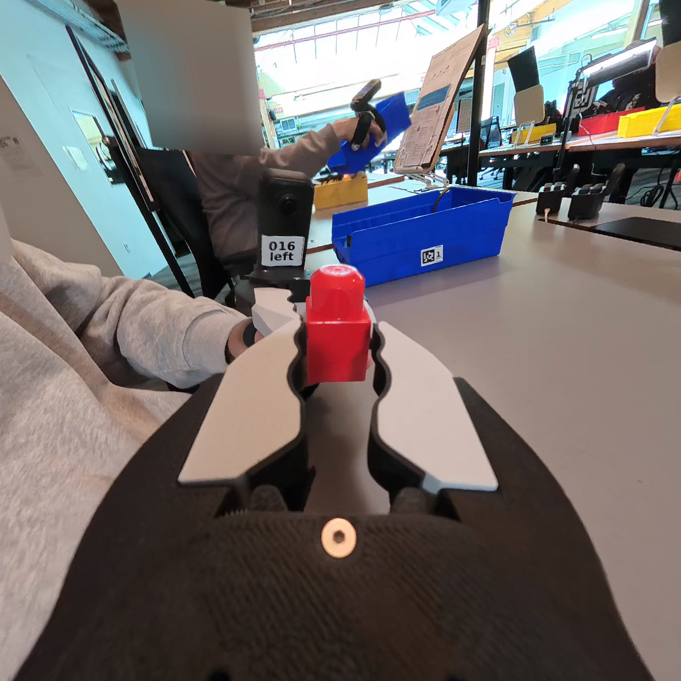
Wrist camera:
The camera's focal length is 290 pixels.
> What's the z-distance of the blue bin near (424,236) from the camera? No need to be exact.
Approx. 19 in.
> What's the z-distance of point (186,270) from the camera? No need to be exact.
Approx. 148 in.
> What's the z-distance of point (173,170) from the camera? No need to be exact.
Approx. 42 in.
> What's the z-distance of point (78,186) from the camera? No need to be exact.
Approx. 125 in.
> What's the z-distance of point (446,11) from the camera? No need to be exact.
Approx. 181 in.
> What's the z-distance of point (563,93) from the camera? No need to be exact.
Approx. 183 in.
